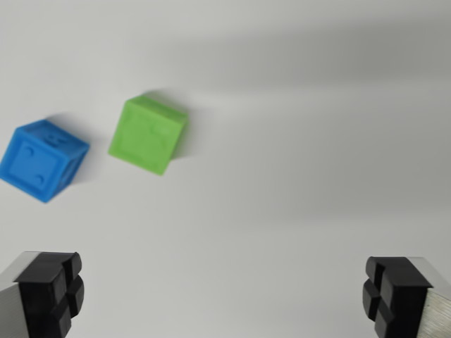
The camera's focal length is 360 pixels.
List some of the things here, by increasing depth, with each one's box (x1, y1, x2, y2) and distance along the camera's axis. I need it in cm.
1. green cube: [109, 96, 187, 175]; 32.8 cm
2. blue cube: [0, 120, 89, 202]; 33.8 cm

